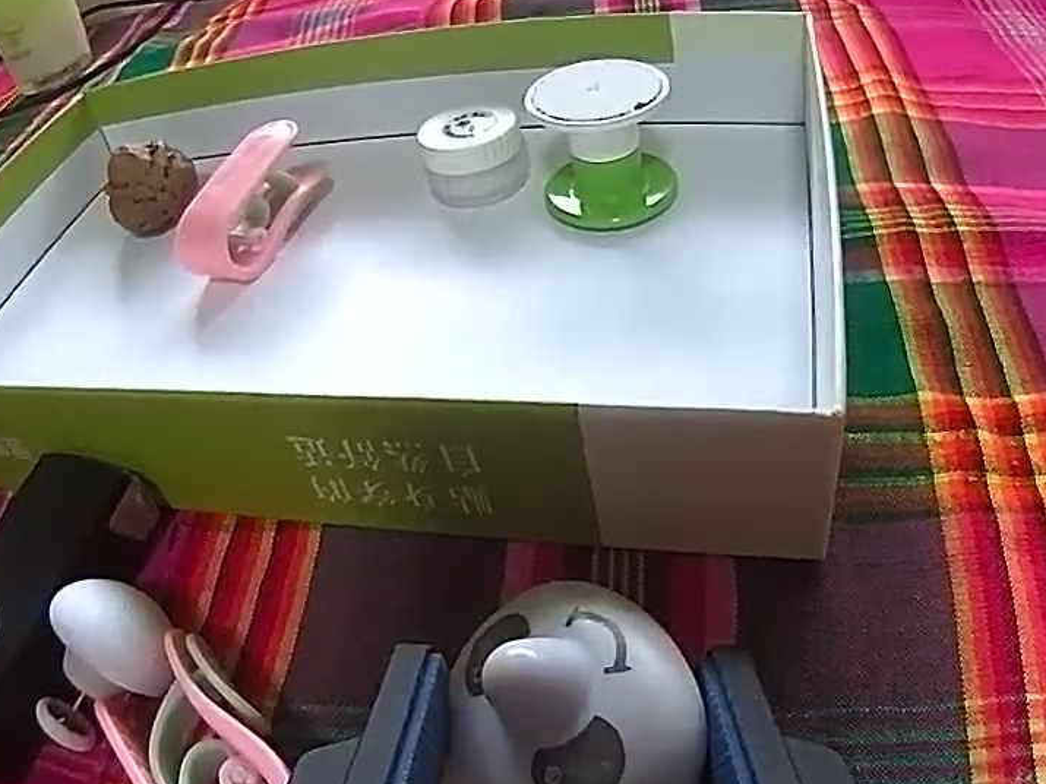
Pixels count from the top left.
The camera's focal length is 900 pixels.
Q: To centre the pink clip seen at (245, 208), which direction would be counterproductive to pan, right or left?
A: right
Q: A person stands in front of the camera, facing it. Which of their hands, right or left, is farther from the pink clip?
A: left
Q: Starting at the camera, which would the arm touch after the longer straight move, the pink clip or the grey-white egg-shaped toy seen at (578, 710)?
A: the pink clip
